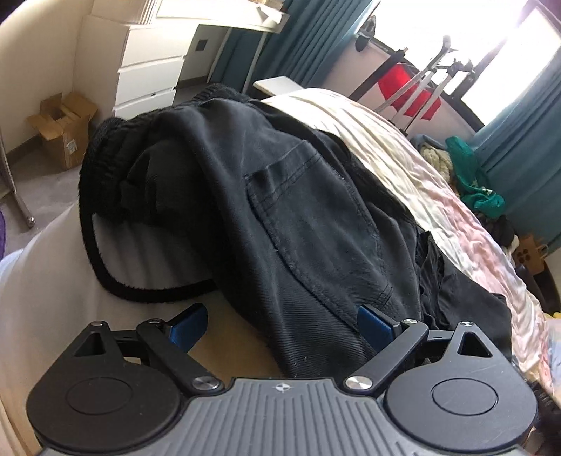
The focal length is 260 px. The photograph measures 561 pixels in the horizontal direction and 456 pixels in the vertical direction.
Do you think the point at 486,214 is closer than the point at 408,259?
No

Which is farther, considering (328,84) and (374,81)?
(328,84)

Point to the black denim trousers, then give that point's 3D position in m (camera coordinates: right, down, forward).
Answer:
(280, 210), at (-0.002, -0.026, 0.195)

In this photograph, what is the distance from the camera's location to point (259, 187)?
17.6 cm

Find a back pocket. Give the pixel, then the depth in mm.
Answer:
(315, 224), 237 mm

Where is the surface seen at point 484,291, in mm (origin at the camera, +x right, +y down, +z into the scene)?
(364, 84, 367)

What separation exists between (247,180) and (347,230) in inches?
5.61

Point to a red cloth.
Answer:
[410, 88]

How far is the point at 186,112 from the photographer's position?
14.7 centimetres

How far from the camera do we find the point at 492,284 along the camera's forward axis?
0.551 metres

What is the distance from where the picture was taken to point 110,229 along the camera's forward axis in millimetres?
168

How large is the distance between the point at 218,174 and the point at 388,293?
19.4 centimetres

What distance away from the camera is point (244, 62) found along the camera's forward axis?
5.316 ft

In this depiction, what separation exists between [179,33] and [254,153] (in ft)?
3.525

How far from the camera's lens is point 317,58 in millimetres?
1483

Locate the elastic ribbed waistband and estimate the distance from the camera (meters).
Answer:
(105, 168), 0.148 meters

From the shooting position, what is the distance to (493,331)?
31.8cm

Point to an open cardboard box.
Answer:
(63, 126)

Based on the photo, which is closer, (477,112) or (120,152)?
(120,152)

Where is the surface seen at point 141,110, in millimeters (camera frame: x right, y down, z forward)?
(-632, -602, 944)

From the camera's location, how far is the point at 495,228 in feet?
4.077

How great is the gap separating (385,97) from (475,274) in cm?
116.0
